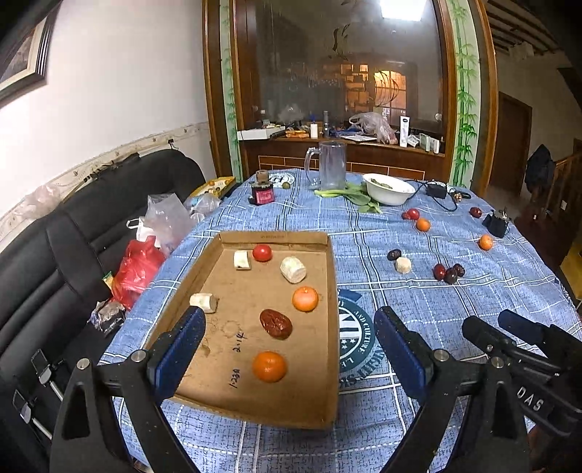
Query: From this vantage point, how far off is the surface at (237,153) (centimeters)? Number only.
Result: 154.0
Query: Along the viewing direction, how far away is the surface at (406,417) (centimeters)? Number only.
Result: 15.2
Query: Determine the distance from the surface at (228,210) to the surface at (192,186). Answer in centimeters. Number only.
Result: 89.8
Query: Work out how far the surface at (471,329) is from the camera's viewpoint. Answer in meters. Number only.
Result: 0.118
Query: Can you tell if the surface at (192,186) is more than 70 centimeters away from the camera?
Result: Yes
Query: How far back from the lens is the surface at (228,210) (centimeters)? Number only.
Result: 54.1
